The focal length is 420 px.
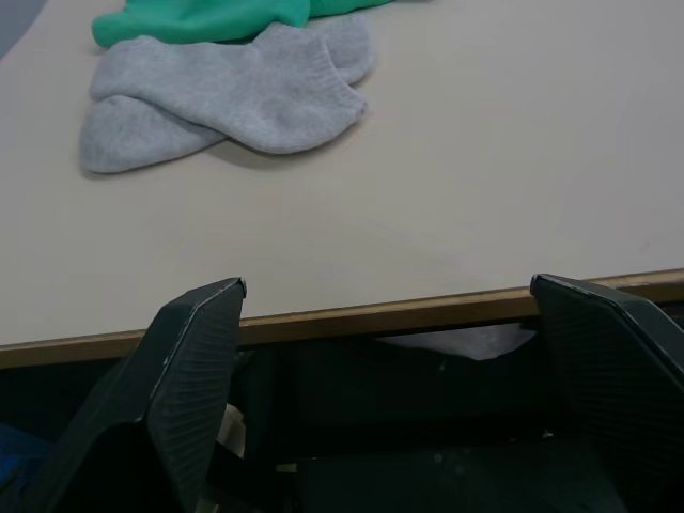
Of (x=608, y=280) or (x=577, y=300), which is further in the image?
(x=608, y=280)

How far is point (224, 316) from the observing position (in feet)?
0.280

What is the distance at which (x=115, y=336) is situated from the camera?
17.3 cm

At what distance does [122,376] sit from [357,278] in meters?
0.105

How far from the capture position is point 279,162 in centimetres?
21.1

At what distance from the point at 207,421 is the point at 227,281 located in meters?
0.032

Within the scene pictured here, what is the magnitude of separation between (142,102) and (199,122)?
0.049 metres

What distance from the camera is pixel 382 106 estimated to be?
22.9 cm

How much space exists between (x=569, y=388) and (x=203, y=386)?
7.4 cm

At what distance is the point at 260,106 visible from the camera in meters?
0.231

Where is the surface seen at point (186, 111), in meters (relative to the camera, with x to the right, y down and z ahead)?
(-0.085, -0.079, 0.231)

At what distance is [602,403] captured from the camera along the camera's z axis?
0.245 feet

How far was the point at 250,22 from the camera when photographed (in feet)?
0.948

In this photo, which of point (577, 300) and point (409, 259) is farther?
point (409, 259)

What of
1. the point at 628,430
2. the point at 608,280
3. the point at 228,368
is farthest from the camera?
the point at 608,280

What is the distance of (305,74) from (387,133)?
2.51 inches

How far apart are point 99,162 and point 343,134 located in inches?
5.48

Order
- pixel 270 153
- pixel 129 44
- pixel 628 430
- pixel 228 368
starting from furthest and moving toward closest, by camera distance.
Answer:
pixel 129 44 > pixel 270 153 > pixel 228 368 > pixel 628 430

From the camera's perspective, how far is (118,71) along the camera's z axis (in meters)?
0.280

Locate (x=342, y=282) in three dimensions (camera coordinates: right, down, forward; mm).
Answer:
(0, 10, 159)

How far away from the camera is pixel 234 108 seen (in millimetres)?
228

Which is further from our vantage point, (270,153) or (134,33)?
(134,33)

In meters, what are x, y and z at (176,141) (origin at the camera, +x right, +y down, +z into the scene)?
(-0.090, -0.062, 0.230)
